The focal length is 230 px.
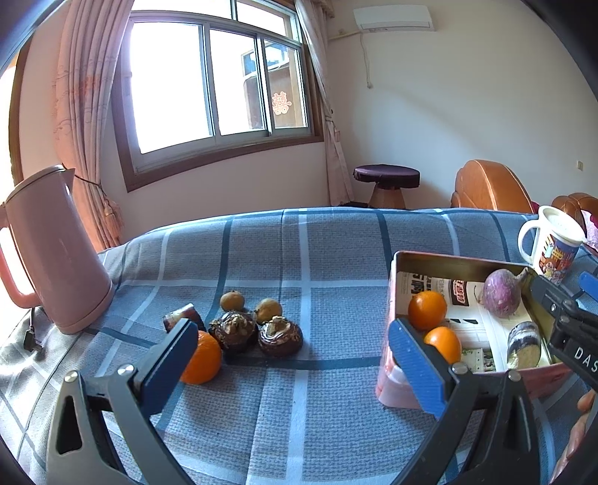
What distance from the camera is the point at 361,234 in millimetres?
280

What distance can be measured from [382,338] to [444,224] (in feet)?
0.632

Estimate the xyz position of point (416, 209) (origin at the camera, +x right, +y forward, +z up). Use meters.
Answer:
(1.339, 2.178, 0.501)

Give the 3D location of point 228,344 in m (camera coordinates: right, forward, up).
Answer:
(-0.054, 0.179, -0.076)

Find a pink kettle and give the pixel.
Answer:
(56, 250)

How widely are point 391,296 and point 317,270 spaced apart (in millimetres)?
110

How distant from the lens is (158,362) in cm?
7.3

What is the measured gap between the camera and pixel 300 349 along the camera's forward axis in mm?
191

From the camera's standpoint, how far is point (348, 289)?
0.250 meters

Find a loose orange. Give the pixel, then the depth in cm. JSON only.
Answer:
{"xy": [202, 360], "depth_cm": 15.0}

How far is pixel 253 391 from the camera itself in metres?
0.156

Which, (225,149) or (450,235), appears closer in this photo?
(450,235)

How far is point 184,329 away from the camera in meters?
0.098

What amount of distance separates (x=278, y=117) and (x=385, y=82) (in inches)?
47.34

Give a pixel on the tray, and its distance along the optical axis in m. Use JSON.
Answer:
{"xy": [395, 261], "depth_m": 0.210}

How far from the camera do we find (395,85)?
1.628 m

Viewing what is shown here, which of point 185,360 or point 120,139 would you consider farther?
point 120,139

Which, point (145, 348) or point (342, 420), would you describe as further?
point (145, 348)

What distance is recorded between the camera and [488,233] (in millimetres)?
248

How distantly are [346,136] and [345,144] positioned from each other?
0.316 feet
